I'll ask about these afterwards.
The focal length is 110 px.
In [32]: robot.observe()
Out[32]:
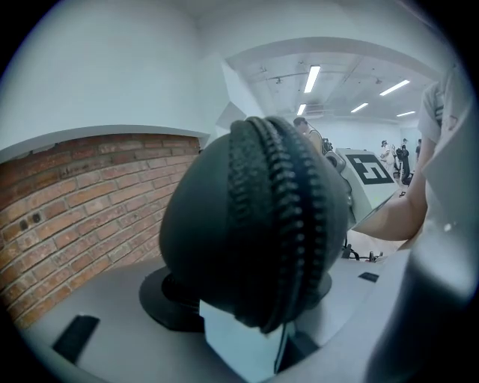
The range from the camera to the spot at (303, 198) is 0.061 m.
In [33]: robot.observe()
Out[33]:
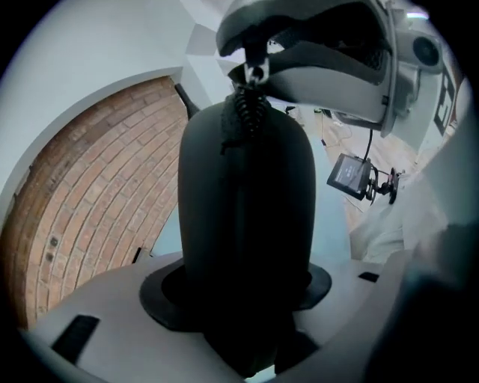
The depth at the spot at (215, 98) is 0.695 m.
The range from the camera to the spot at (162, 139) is 0.552 m.
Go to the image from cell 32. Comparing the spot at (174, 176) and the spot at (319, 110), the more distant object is the spot at (319, 110).
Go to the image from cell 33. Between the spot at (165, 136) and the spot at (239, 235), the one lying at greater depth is the spot at (165, 136).
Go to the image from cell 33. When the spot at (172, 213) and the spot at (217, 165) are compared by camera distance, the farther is the spot at (172, 213).
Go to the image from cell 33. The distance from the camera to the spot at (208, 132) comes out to 0.065 m.
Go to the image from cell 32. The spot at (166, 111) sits 0.488 m from the camera.
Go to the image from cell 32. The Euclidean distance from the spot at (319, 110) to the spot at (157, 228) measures 4.443 m.
